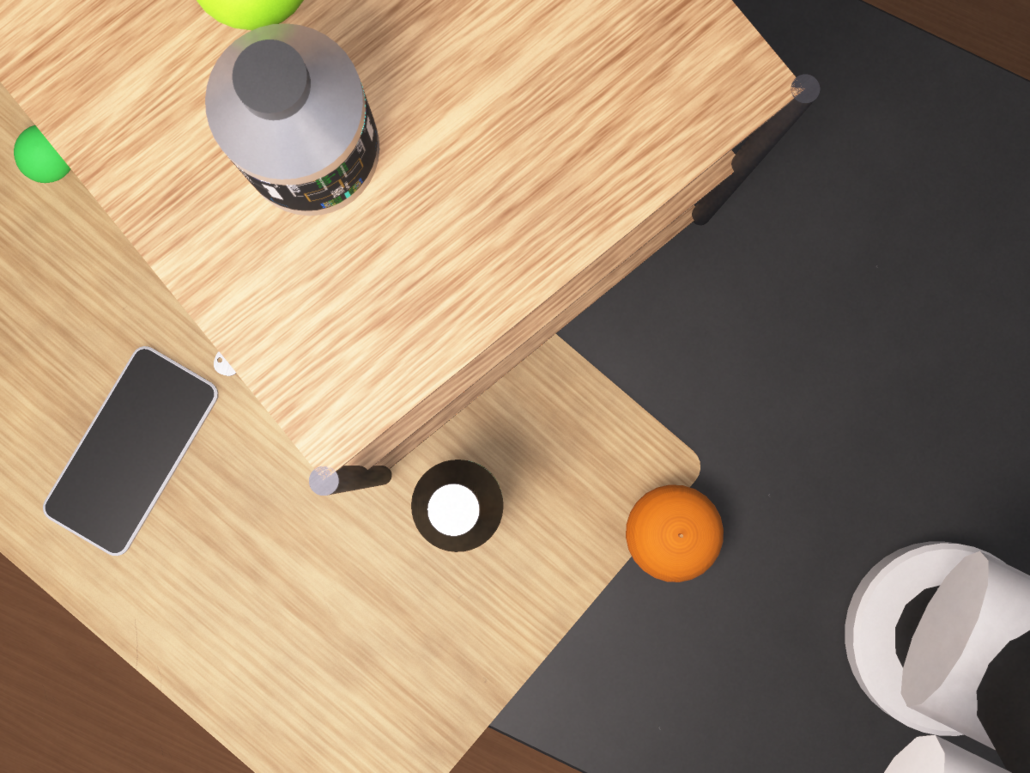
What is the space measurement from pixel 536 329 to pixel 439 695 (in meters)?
0.33

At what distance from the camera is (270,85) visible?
0.62 m

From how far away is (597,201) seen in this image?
0.76 m

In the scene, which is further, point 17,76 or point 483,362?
point 483,362

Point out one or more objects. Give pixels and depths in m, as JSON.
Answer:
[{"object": "ball", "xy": [39, 157], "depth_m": 1.105}, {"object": "bottle", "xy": [457, 505], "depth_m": 0.907}]

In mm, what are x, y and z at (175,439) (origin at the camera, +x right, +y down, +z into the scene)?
(-249, 39, 1129)

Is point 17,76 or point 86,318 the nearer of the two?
point 17,76

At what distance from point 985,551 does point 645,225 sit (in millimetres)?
376

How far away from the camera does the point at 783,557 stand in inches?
44.93

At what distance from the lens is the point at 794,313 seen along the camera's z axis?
1.15 metres

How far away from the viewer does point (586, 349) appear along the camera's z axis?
45.16 inches

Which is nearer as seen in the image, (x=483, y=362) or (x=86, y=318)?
(x=483, y=362)

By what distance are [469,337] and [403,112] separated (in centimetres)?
11.6

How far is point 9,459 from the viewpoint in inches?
44.68

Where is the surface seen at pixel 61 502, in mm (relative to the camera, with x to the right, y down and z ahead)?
(-332, 84, 1126)

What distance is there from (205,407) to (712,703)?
43.2cm

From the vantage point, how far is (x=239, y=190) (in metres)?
0.76

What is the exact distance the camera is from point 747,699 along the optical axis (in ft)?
3.73
